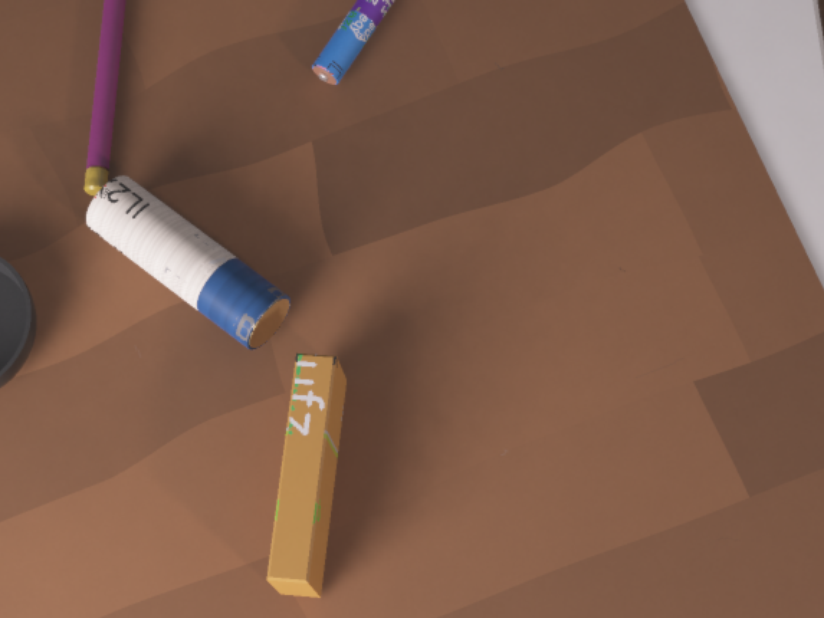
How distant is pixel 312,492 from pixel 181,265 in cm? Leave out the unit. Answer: 8.8
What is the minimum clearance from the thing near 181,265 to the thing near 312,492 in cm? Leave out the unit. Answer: 1.8
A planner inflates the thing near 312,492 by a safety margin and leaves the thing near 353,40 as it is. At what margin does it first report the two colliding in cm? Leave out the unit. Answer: 10.3
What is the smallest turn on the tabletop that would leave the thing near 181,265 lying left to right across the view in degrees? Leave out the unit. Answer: 39
